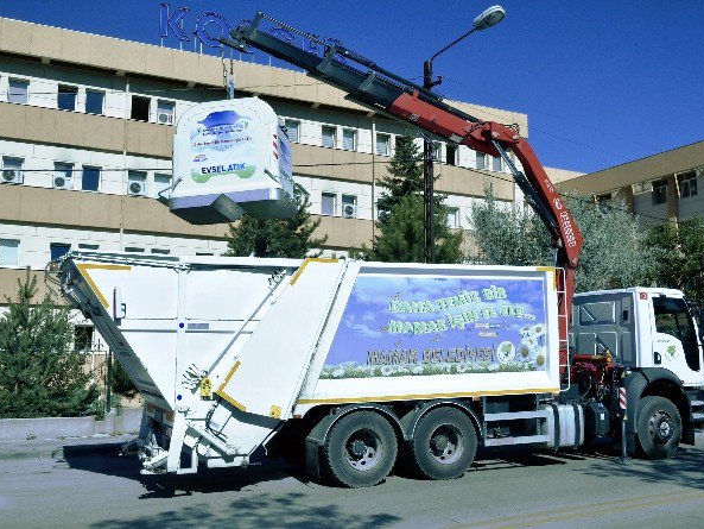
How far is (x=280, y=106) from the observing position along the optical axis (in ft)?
96.1

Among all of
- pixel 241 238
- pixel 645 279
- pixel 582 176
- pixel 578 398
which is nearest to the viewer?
pixel 578 398

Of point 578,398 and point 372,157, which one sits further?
point 372,157

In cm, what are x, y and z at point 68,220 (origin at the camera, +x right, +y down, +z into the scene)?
(-964, -149, 2532)

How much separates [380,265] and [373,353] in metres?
1.20

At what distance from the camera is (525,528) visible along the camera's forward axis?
24.6 feet

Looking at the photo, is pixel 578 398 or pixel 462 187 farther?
pixel 462 187

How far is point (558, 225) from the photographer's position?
13214mm

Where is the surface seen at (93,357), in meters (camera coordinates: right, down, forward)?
(-6.49, 2.32, 18.69)

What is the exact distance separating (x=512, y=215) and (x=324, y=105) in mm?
8977

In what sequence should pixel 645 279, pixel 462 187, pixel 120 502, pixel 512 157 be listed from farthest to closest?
pixel 462 187, pixel 645 279, pixel 512 157, pixel 120 502

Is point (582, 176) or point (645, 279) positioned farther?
point (582, 176)

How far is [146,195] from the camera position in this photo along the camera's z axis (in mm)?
26651

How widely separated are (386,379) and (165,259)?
3.35 metres

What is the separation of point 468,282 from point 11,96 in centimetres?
2050

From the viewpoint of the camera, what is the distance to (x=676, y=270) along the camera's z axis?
88.1 ft

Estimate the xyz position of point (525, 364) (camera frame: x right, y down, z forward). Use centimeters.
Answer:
(262, 150, 1120)

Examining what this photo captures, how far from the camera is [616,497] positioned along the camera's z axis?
905 centimetres

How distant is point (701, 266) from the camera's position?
26.3 metres

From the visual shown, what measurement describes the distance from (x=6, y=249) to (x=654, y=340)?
20.7 metres

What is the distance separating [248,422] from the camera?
9.37 meters

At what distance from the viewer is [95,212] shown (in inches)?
1012

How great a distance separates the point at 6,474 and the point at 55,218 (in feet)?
49.9
